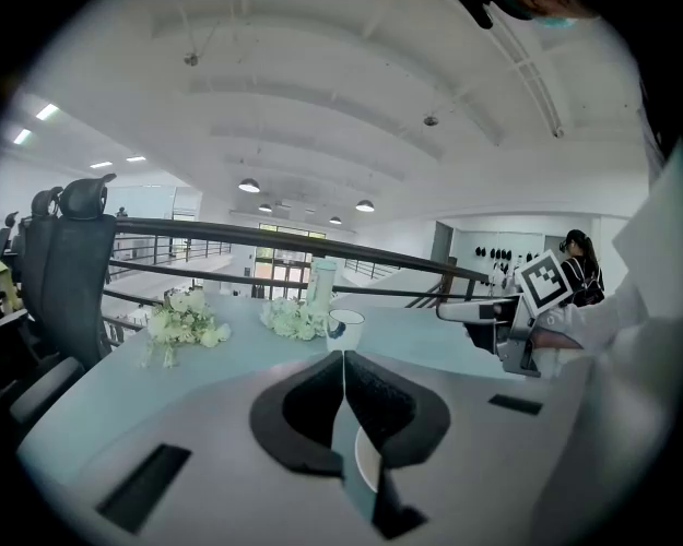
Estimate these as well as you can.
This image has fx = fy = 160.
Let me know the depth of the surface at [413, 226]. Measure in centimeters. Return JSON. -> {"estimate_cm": 429.7}
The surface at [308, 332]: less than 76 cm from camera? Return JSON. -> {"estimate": true}
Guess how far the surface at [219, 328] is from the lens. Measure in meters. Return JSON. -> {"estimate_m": 0.292}
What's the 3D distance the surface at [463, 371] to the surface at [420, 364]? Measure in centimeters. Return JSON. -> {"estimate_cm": 11.5}
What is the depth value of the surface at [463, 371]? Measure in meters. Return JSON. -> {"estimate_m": 0.307}
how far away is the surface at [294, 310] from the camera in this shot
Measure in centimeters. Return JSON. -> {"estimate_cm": 37.6}
